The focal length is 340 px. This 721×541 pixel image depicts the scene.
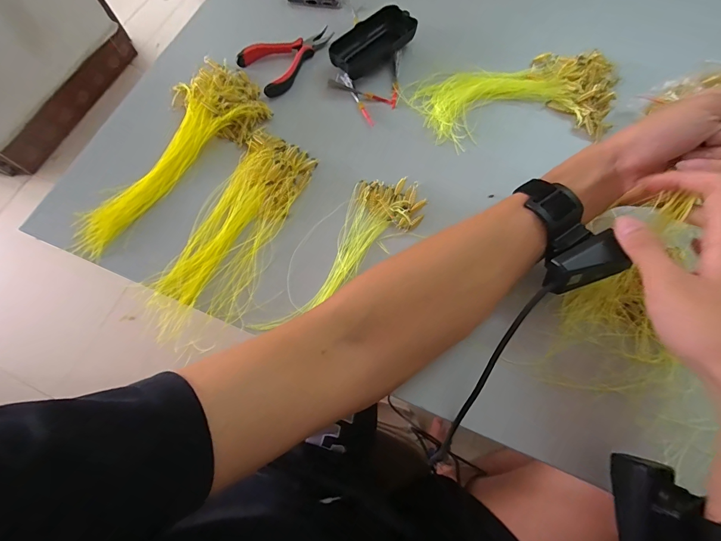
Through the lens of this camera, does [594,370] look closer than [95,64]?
Yes

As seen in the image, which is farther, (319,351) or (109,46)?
(109,46)

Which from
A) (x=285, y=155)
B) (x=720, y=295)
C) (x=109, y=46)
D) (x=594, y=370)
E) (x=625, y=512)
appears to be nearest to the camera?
(x=720, y=295)

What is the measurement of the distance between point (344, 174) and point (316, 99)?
10.7 cm

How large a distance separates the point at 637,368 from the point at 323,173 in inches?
13.51

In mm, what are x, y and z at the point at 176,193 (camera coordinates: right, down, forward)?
(-196, -82, 359)

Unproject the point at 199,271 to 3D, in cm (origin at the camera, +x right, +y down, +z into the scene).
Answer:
(-15.6, 0.1, 32.7)

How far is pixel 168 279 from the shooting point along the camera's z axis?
1.063ft

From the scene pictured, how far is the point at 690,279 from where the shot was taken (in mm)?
220

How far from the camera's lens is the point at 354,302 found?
0.815ft

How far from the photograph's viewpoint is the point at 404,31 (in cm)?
40.1

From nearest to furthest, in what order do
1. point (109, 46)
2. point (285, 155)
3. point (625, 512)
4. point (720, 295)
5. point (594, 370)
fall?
point (720, 295), point (625, 512), point (594, 370), point (285, 155), point (109, 46)

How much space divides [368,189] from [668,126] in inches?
9.74

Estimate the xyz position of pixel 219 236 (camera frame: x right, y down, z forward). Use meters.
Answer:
(-0.141, -0.034, 0.338)

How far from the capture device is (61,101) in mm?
1125

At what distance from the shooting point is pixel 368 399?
0.804 feet

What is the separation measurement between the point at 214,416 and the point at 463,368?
8.13 inches

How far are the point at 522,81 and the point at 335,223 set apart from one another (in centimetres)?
27.5

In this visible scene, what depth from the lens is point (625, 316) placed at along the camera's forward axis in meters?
0.306

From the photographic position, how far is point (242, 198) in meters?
0.349

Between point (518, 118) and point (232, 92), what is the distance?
32.5cm

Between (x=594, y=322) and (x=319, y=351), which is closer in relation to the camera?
(x=319, y=351)

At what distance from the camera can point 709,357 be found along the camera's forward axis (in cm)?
20.4
